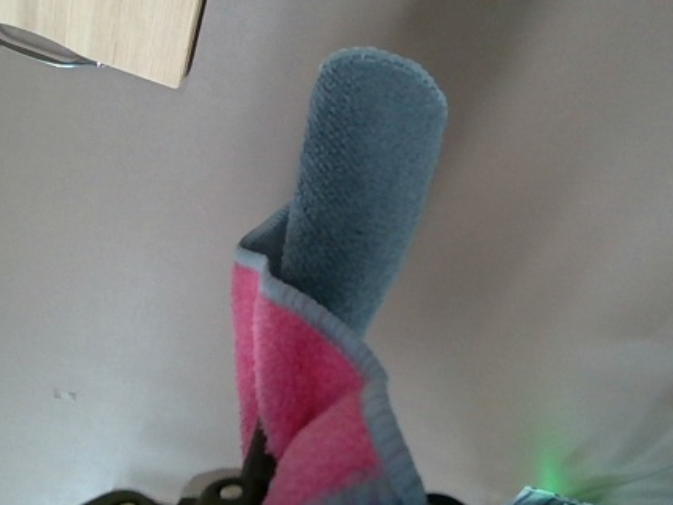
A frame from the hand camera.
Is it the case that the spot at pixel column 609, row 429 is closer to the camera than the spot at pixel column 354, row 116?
no

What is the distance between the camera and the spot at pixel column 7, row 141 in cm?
Looking through the camera, the spot at pixel column 7, row 141 is about 54.3 cm away.

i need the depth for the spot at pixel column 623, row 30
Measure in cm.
Seen from the camera, the spot at pixel column 623, row 30 lies at a depth of 43.3 cm.

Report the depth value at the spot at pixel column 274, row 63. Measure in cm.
The image puts the spot at pixel column 274, row 63 at a depth of 47.2 cm.

